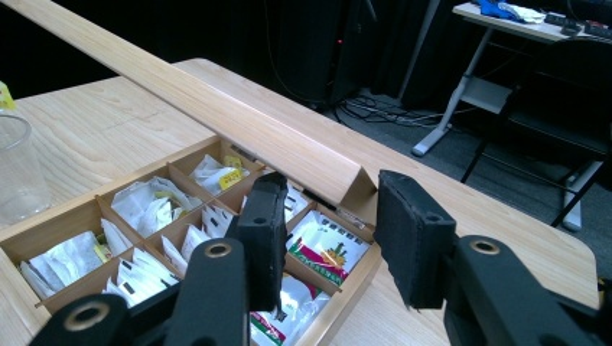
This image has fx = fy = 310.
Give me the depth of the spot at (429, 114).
Roughly 226 cm.
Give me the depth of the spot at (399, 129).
Roughly 206 cm.
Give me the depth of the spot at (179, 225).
Roughly 26 cm.
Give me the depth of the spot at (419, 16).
Roughly 204 cm.
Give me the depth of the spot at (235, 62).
Roughly 167 cm.
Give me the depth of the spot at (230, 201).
Roughly 30 cm.
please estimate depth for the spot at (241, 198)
The spot at (241, 198) sits about 31 cm away.
